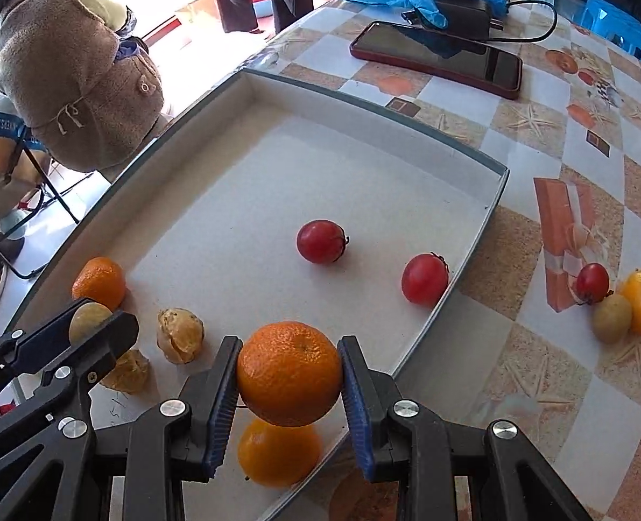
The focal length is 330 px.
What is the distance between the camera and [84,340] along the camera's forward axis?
10.8 cm

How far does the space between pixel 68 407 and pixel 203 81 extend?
1531 mm

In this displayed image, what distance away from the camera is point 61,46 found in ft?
1.536

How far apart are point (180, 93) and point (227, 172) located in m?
1.371

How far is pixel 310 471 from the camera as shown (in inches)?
4.65

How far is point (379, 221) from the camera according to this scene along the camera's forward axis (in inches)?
7.40

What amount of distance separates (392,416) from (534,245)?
15.2 centimetres

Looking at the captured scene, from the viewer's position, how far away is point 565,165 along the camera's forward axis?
18.7cm

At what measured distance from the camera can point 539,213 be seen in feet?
0.577

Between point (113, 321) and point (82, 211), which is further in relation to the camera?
point (82, 211)

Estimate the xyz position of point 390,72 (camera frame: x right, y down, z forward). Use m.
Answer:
(0.065, -0.165, 0.255)

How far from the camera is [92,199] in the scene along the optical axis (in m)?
1.043

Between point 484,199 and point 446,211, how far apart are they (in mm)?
25

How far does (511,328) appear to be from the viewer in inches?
5.97

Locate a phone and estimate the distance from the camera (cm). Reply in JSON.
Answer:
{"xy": [437, 57], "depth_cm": 24.5}

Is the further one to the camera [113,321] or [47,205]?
[47,205]

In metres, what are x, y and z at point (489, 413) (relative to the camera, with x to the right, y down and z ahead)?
(0.085, 0.074, 0.136)

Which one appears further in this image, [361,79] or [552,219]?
[361,79]
